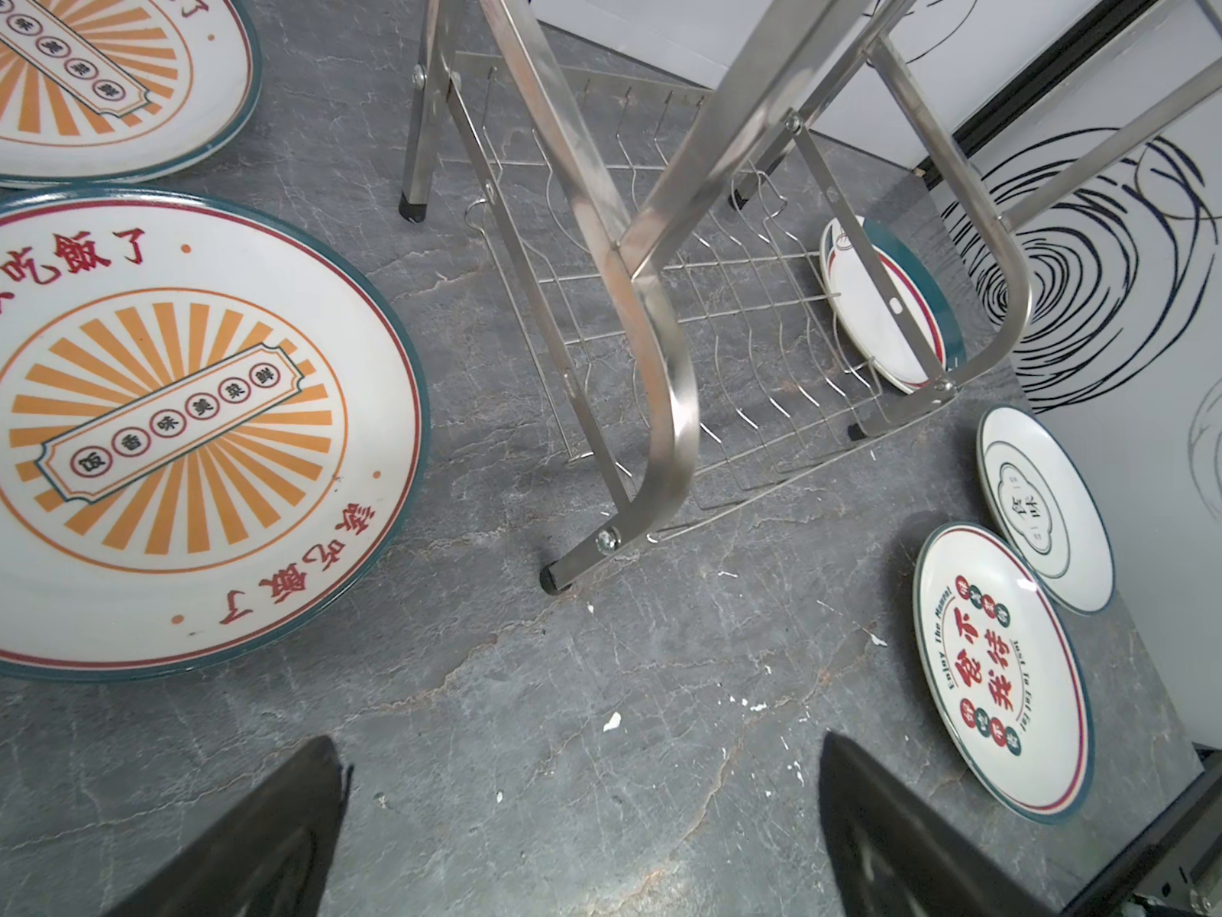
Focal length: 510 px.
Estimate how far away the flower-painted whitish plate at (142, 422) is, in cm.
20.6
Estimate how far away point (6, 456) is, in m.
0.19
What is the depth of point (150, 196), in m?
0.23
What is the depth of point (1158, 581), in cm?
56.7
